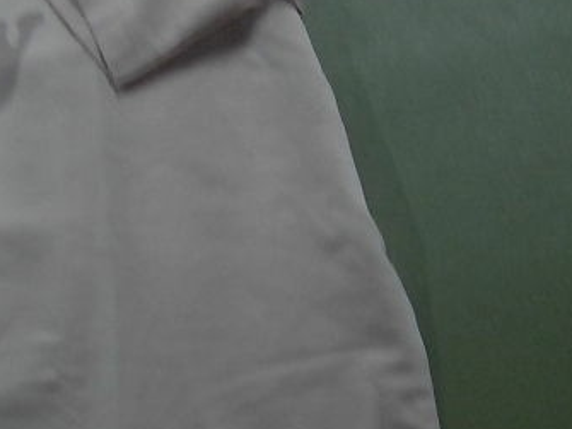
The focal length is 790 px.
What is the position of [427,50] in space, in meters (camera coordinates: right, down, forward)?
(0.053, -0.062, 0.306)

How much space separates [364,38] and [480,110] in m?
0.052

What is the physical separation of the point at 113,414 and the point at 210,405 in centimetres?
3.7

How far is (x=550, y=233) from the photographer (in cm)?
28.3

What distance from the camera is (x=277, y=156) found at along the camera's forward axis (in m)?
0.301

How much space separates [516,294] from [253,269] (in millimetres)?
91

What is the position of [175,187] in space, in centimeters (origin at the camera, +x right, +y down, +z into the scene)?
(-4.3, -1.1, 30.4)

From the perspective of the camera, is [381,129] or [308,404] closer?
[308,404]

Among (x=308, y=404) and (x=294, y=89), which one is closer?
(x=308, y=404)

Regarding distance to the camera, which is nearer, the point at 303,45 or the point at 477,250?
the point at 477,250

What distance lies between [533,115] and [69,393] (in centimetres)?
19.8

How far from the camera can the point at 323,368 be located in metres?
0.280

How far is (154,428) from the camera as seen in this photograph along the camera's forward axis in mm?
281

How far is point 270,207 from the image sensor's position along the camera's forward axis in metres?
0.296

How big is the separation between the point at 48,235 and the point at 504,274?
0.171 meters

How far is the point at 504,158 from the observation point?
0.292 metres

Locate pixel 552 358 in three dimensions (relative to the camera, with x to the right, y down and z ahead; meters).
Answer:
(0.088, 0.048, 0.272)

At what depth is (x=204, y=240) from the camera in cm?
29.7

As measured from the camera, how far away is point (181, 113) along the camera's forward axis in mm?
311

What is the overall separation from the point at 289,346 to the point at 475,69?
123 millimetres

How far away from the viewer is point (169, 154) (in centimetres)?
30.8
